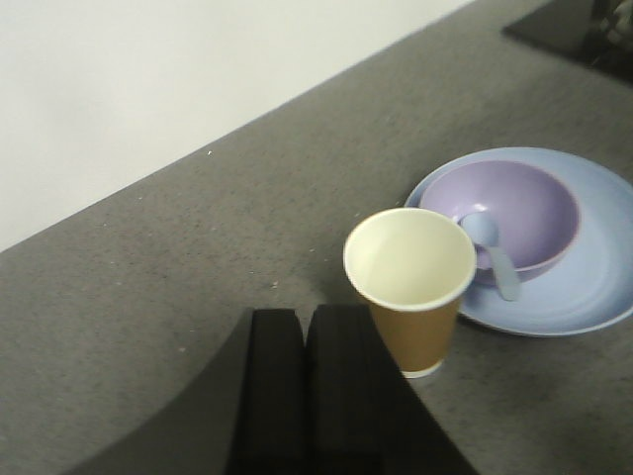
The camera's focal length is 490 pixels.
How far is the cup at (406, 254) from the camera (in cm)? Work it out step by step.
Physical size: about 10.5 cm
Edge pixels: (382, 210), (451, 335)
Size in the image = sqrt((451 - 382)^2 + (335 - 210)^2) = 143 px
Depth = focal length * physical size / size in the image = 490 * 10.5 / 143 = 36.0 cm
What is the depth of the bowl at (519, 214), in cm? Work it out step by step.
Physical size: about 12.8 cm
Edge pixels: (455, 168), (568, 250)
Size in the image = sqrt((568 - 455)^2 + (250 - 168)^2) = 140 px
Depth = focal length * physical size / size in the image = 490 * 12.8 / 140 = 44.8 cm
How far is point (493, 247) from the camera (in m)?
0.413
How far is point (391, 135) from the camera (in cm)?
62.4
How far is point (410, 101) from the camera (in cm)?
66.1
